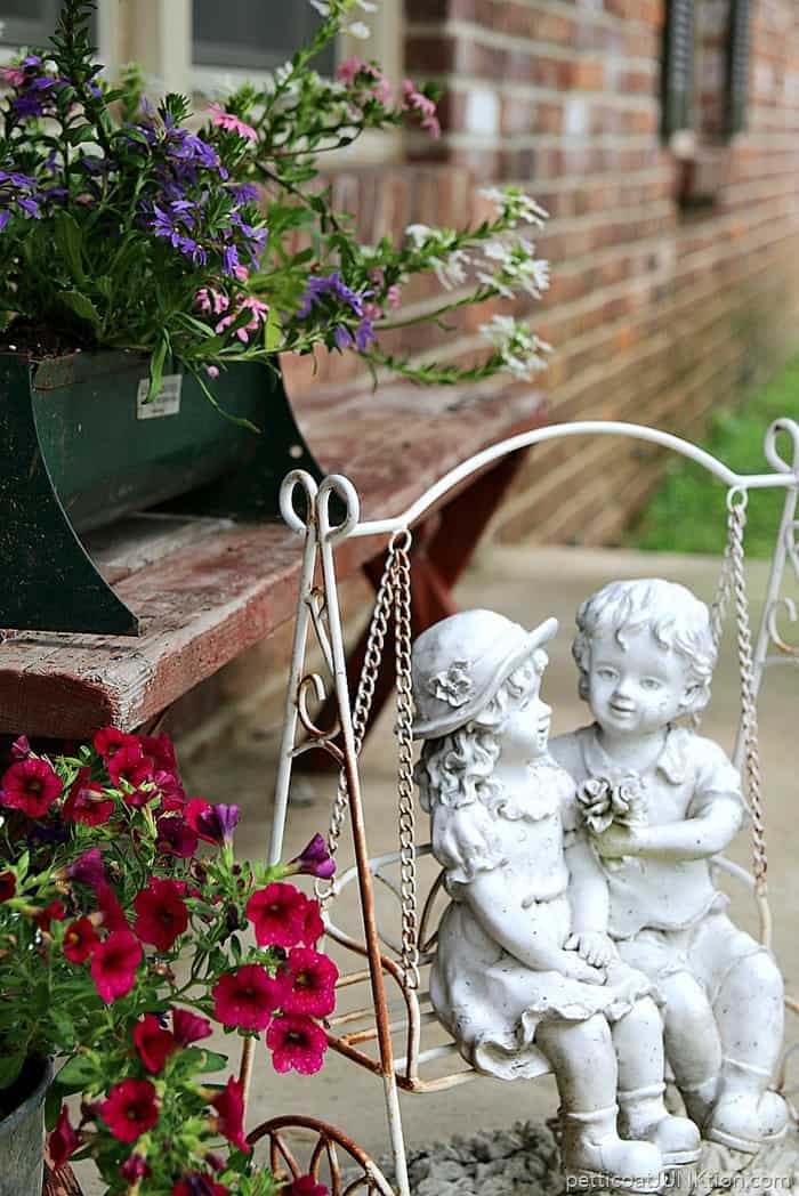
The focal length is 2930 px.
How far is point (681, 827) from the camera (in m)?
1.633
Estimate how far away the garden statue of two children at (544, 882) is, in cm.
160.4
